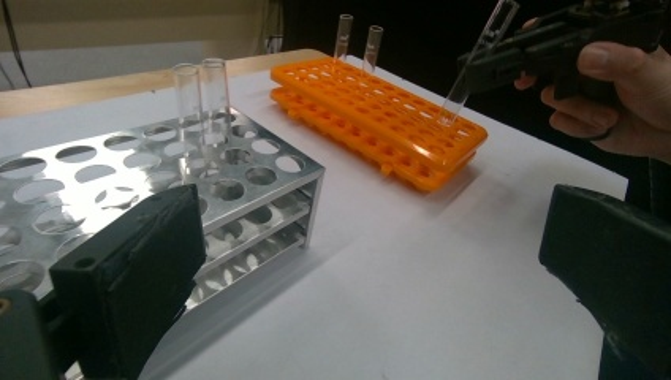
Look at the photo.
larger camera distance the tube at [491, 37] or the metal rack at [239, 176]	tube
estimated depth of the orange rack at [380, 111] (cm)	37.4
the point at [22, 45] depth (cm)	117.2
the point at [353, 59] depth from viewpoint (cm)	65.7
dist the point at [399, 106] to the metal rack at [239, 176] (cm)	25.0
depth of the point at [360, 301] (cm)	23.7
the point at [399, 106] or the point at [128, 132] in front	point at [128, 132]
